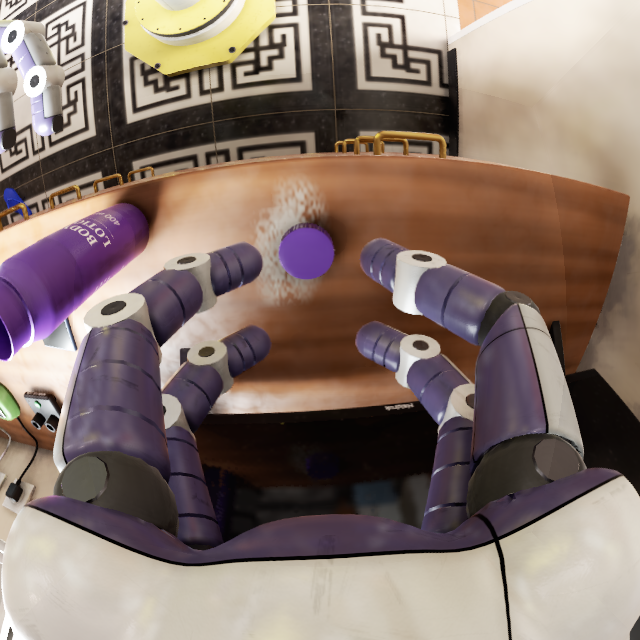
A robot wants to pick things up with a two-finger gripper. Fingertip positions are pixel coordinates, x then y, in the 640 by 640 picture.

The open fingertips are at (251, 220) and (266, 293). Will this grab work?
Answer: No

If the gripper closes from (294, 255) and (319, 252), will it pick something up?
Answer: No

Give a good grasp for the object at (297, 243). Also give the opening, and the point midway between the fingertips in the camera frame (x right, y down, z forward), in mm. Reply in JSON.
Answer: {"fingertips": [[269, 249], [343, 248]], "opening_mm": 74, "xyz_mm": [-14, -72, 310]}

